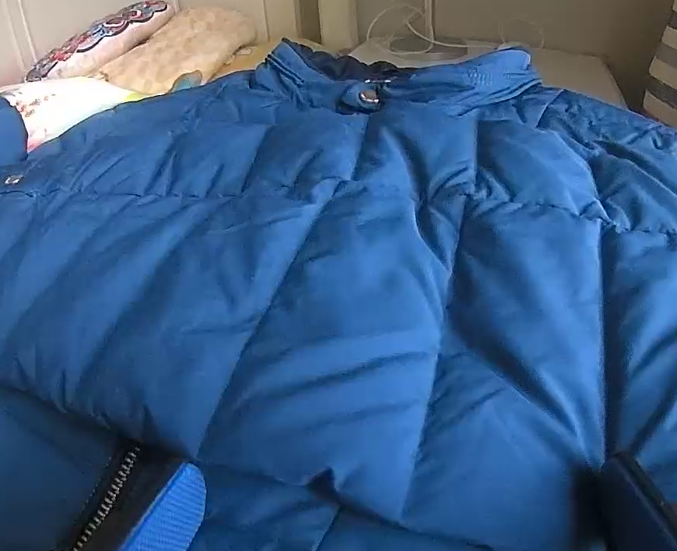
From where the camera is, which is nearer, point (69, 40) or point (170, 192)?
point (170, 192)

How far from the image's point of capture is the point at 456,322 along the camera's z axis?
0.421 feet

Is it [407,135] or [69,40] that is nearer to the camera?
[407,135]

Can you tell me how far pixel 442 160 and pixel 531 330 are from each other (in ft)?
0.28

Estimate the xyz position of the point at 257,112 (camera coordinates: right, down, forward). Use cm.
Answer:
(-5.2, -10.0, 28.3)

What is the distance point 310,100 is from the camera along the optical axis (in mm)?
287

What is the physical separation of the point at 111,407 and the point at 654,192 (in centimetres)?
20.5

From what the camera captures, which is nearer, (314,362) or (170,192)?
(314,362)

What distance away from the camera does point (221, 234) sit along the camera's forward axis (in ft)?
0.54

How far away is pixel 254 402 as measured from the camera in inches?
4.44

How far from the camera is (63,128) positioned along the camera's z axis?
40.2 cm

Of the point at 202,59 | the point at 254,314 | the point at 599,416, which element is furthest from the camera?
the point at 202,59

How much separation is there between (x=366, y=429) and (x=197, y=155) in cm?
16.5

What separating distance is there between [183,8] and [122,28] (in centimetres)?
25.6

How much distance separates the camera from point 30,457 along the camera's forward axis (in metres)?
0.13

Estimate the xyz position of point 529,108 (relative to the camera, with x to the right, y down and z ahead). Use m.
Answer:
(0.105, -0.097, 0.248)

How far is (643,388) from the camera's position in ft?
0.34

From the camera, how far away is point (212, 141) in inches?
8.95

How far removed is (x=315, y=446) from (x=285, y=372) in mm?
20

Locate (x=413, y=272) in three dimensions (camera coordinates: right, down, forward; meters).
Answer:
(0.022, -0.001, 0.140)

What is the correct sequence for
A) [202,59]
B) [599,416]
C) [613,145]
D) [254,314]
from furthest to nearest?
[202,59] > [613,145] > [254,314] > [599,416]

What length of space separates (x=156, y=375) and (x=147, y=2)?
108.4cm

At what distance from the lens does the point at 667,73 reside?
22.56 inches
